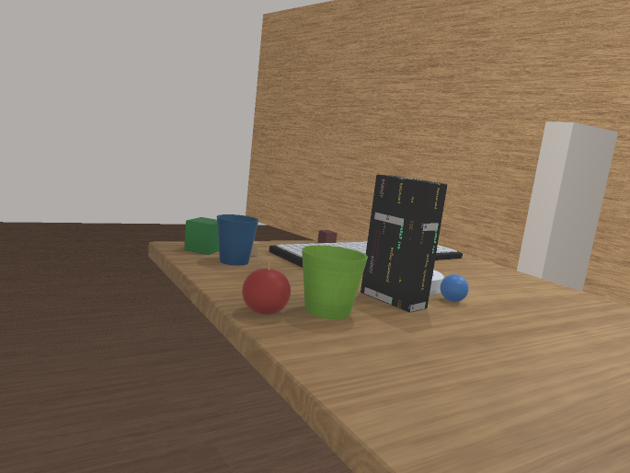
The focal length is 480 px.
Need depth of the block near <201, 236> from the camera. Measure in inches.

~34.0in.

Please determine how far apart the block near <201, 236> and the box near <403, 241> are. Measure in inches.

~14.8in.

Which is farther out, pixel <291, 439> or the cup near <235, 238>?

Pixel <291, 439>.

